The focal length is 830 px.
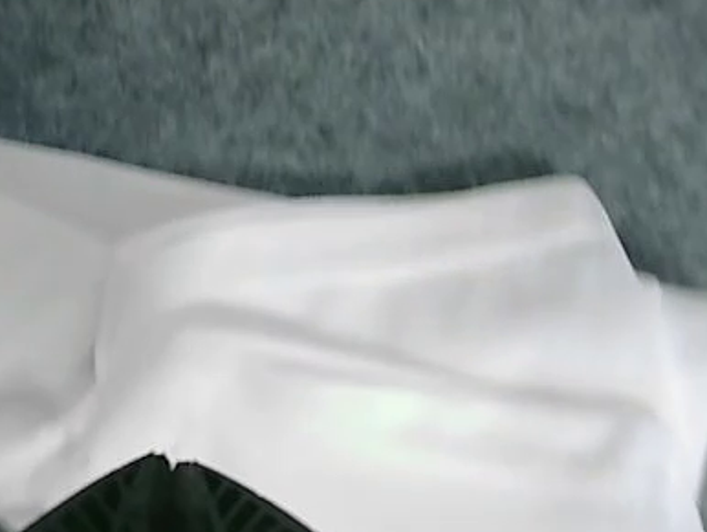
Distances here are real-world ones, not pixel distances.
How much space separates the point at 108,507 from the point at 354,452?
8.4 centimetres

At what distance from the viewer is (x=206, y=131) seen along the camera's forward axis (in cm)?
19.7

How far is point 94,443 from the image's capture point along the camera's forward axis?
179mm

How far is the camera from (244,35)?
20.0cm

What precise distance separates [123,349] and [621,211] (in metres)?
0.117

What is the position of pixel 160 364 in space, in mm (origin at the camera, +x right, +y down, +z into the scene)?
(-43, 22, 181)

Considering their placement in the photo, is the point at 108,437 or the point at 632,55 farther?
the point at 632,55

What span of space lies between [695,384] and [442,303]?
0.059m

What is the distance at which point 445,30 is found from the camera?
0.668 ft

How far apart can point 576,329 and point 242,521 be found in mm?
108

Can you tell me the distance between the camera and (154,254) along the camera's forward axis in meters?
0.185

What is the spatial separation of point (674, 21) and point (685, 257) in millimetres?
55

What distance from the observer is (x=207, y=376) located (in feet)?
0.595

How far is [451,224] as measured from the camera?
0.196m

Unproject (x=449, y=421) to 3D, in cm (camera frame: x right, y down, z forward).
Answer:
(2.1, 3.4, 18.7)

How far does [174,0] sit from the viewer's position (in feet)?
0.658

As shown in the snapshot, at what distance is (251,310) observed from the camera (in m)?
0.185

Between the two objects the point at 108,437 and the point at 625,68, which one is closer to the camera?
the point at 108,437

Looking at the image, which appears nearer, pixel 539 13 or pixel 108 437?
pixel 108 437

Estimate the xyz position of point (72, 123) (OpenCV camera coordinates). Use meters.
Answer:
(-0.067, -0.034, 0.195)
